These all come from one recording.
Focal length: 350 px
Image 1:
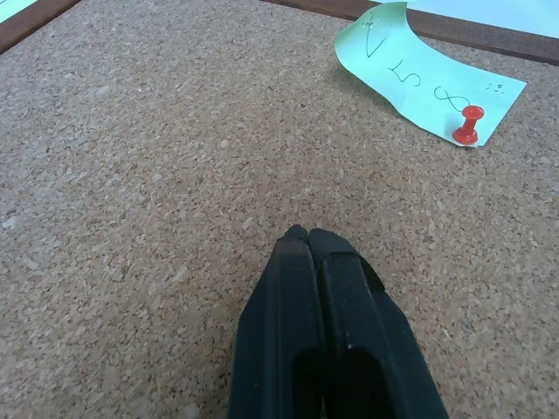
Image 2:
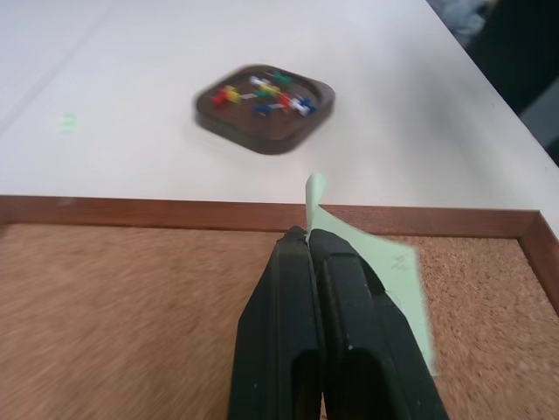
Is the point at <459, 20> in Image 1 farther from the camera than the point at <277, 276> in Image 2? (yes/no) yes
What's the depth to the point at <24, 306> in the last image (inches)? ~5.8 inches
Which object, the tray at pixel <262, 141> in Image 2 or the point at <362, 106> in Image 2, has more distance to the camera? the point at <362, 106> in Image 2
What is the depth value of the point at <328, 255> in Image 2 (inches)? ~2.9 inches
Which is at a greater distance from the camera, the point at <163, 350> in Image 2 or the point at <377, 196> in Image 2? the point at <377, 196> in Image 2
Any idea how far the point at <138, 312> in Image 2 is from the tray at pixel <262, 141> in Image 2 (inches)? ~5.3 inches
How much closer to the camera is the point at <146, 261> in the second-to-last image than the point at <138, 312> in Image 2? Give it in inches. 1.7 inches
